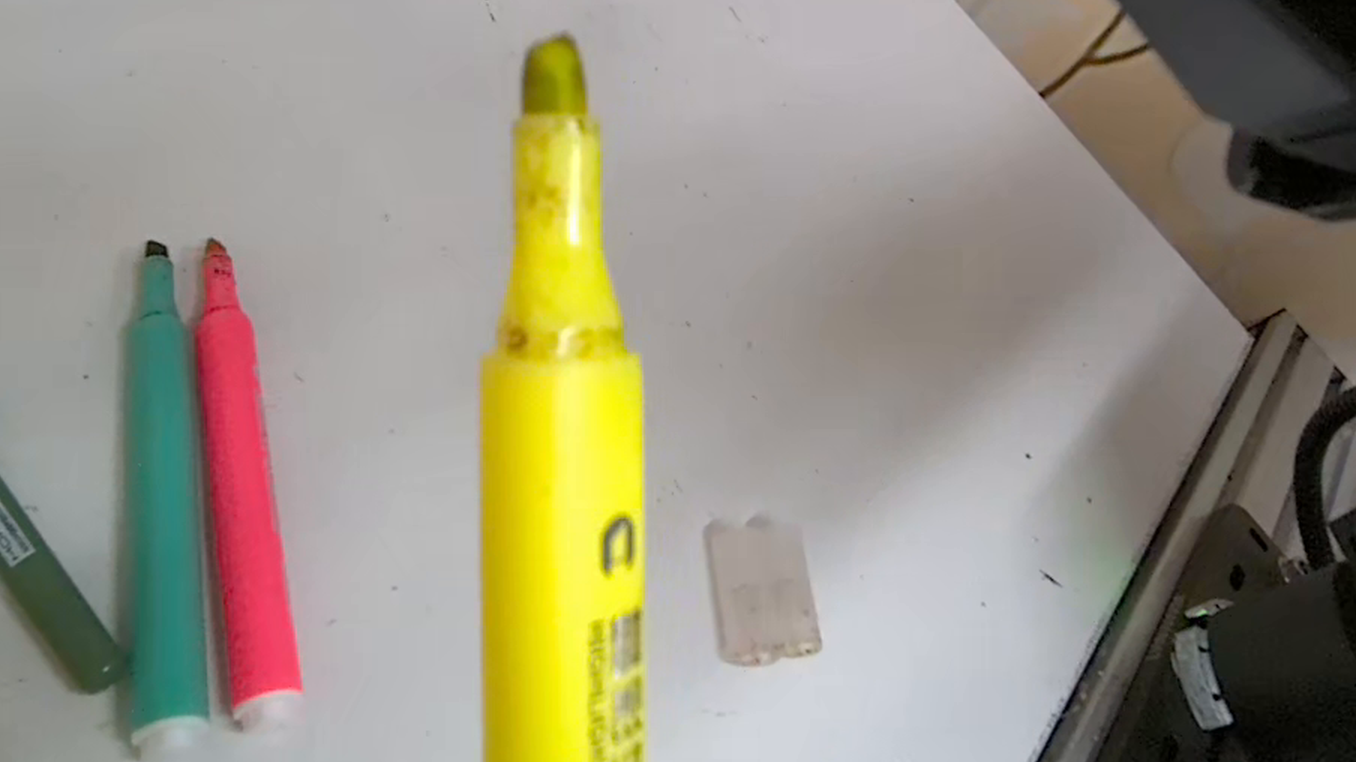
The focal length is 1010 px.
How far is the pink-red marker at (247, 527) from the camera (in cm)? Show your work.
Real size ≈ 11.8 cm
Edge pixels: (218, 241), (268, 726)
Size in the image = √((268 − 218)² + (726 − 241)²) = 488 px
Distance = focal length × real size / size in the image = 1010 × 11.8 / 488 = 24.4 cm
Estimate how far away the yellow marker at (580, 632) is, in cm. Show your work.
Real size ≈ 1.2 cm
Edge pixels: (484, 633), (640, 632)
Size in the image = √((640 − 484)² + (633 − 632)²) = 156 px
Distance = focal length × real size / size in the image = 1010 × 1.2 / 156 = 7.8 cm
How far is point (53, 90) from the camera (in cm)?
28.2
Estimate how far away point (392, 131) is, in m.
0.333
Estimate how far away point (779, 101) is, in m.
0.451
